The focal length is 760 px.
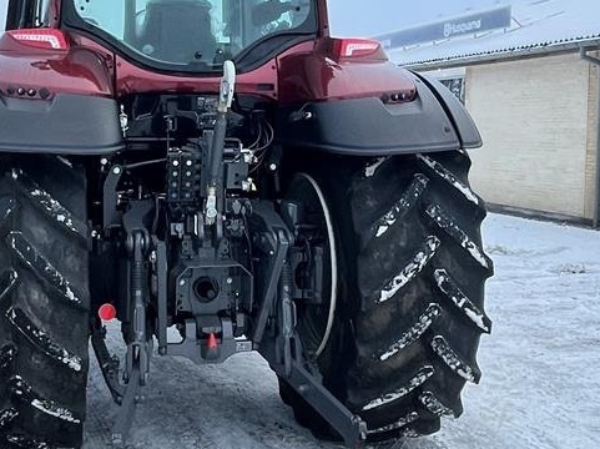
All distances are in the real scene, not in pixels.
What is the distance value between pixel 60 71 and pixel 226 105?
0.66 m

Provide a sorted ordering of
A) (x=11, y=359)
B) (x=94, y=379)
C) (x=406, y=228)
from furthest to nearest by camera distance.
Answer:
(x=94, y=379)
(x=406, y=228)
(x=11, y=359)

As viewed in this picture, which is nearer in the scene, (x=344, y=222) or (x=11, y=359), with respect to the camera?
(x=11, y=359)

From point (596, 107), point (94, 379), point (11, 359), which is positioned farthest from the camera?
point (596, 107)

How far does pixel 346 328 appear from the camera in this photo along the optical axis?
305 cm

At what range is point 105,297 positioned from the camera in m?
3.02

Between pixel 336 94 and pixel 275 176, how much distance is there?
2.16 ft

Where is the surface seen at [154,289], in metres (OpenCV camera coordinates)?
(-0.56, 0.25, 2.87)

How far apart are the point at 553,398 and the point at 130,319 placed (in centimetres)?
248

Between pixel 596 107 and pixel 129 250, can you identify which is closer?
pixel 129 250

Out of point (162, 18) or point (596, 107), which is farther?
point (596, 107)

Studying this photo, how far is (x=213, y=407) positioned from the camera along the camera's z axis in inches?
149

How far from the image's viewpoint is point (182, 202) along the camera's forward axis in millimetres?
2895

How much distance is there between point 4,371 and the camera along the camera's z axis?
2.54 m

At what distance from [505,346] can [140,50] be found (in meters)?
3.35

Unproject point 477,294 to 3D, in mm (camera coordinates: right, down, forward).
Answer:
(684, 269, 3144)

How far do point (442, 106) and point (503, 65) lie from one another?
38.7 feet

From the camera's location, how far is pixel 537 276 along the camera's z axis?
8.20 metres

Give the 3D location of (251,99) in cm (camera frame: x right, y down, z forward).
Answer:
(-22, -57, 340)

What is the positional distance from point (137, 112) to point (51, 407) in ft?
4.26

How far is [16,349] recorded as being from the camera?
2537 millimetres

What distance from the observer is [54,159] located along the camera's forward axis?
2.66 m

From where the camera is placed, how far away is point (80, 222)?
2689 mm
